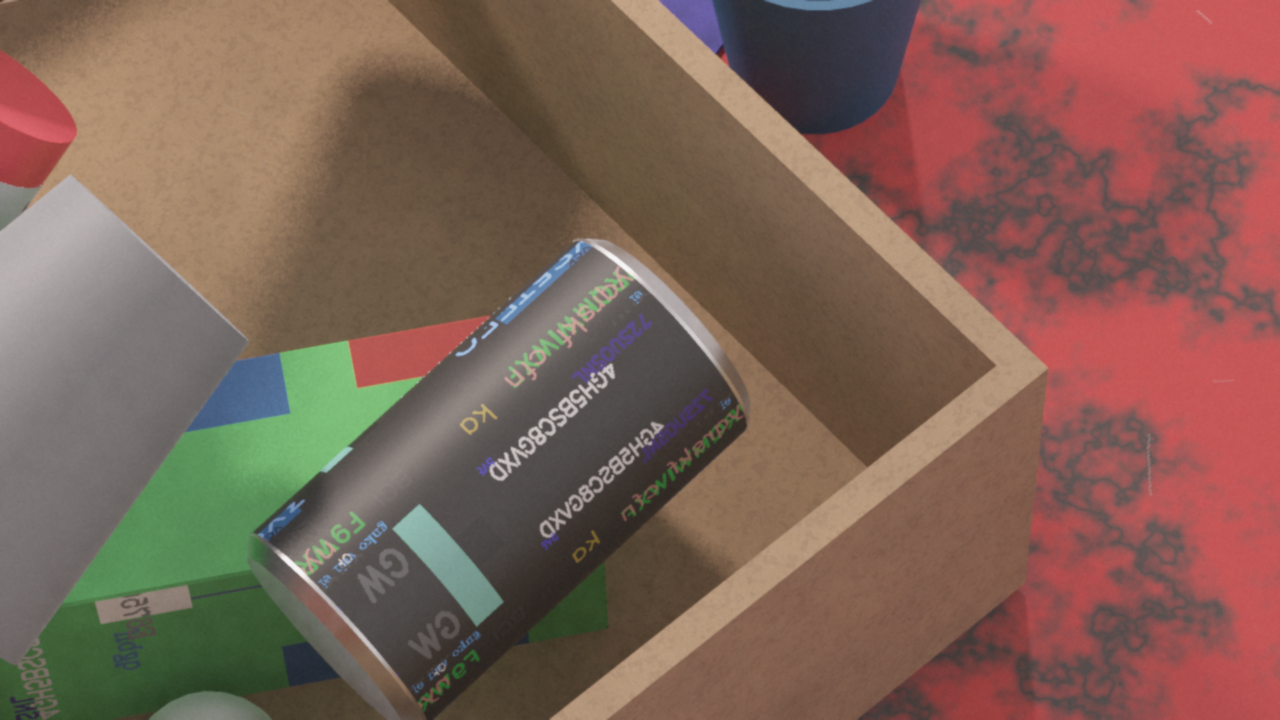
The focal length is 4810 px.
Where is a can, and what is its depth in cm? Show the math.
Location: (501, 480)
Opposite edges: (316, 650), (689, 310)
Apparent span = √((689 - 316)² + (650 - 310)²) = 505 px
Physical span ≈ 13.0 cm
Distance = focal length × physical span / apparent span = 4810 × 13.0 / 505 = 123.8 cm
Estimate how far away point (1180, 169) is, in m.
1.40
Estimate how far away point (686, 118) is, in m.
1.29
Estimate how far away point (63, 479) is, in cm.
118.0
